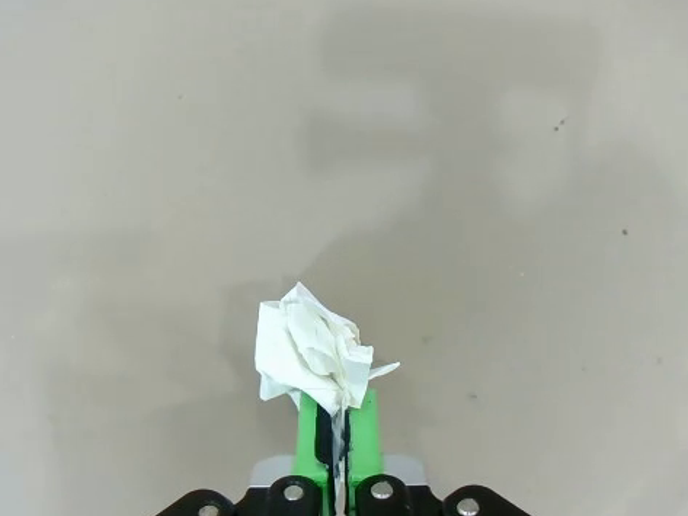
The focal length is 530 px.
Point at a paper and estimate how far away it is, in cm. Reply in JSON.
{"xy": [312, 352], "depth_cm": 13.6}
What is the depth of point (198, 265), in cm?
16.5
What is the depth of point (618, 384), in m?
0.15
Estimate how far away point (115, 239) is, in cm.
16.6
